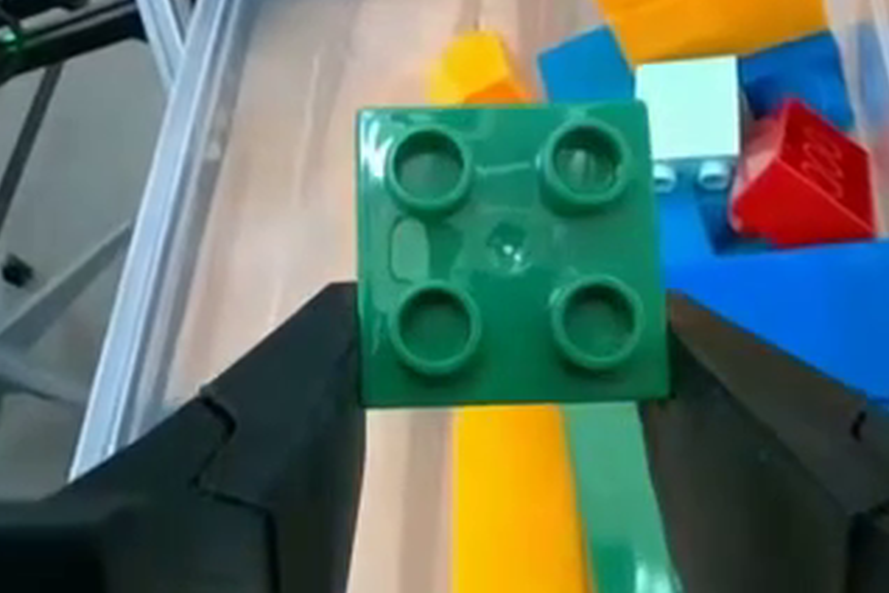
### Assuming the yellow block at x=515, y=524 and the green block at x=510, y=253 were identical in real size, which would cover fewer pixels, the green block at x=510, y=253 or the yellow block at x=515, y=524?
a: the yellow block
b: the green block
a: the yellow block

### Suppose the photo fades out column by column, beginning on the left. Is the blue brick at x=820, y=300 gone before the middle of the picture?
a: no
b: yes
a: no

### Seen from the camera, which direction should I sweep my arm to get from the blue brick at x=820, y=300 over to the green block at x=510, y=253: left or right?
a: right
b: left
b: left

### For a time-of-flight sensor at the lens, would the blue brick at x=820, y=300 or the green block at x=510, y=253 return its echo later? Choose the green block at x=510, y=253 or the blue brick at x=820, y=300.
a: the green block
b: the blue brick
b: the blue brick

